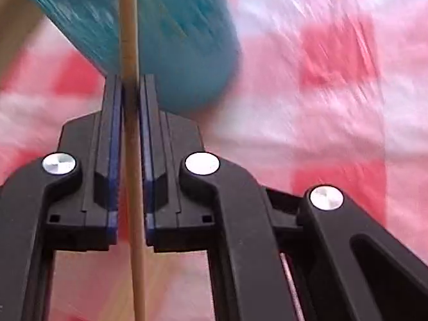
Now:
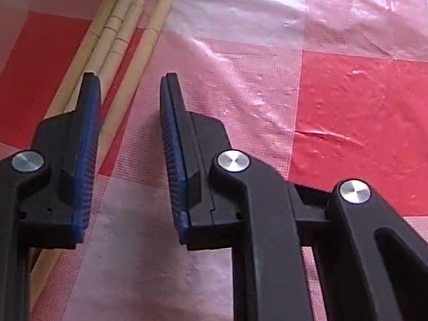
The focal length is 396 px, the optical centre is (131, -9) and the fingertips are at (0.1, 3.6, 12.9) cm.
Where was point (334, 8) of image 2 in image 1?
[315, 138]
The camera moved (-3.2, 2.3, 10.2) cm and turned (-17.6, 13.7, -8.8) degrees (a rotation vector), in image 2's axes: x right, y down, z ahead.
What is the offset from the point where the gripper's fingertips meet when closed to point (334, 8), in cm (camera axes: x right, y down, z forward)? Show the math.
In image 1: (315, 138)
Lens distortion: noticeable, but triangulation still works here
Corrected for the turn = (315, 138) rotated by (17.6, -13.7, 8.8) degrees = (189, 21)
Parallax in x = 189 - 334 = -145 px
Pixels from centre = 189 - 131 = 58 px
Depth = (focal length * move right - pixels from centre * move ahead) / parallax = (396 * (-3.2) - 58 * 10.2) / (-145) = (-1267.2 - 591.6) / (-145) = -1858.8 / (-145) = 12.8 cm
Right of the camera: about 7.3 cm
Down from the camera: about 0.6 cm
Offset = (right, down, depth) - fingertips = (7.3, 0.6, 12.8) - (0.1, 3.6, 12.9) = (7.2, -3.0, -0.1) cm
Would closing now pinch that exact spot? no
